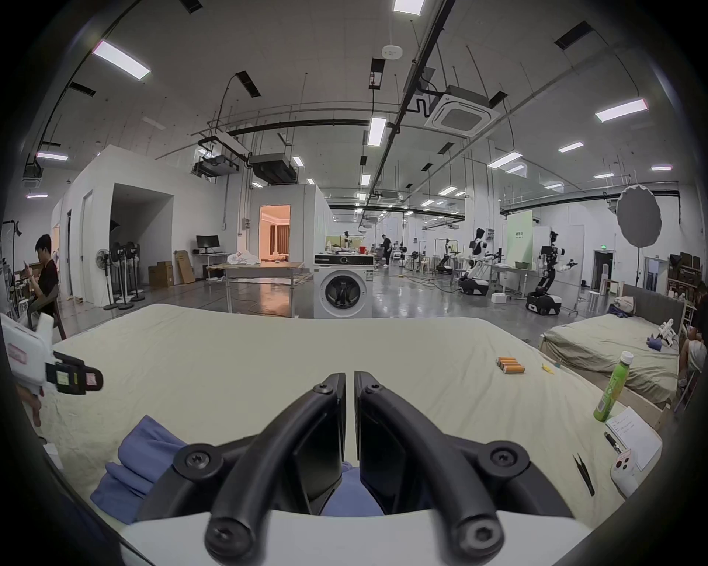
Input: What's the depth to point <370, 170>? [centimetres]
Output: Looks like 840.0 cm.
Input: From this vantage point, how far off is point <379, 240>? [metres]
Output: 7.754 m from the camera.
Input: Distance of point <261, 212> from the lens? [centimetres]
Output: Roughly 662.3 cm.
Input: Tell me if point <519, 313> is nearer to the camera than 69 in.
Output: No
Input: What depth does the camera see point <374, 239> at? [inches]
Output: Roughly 309.8 in from the viewpoint.
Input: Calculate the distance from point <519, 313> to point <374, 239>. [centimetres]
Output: About 582.1 cm, straight-line.
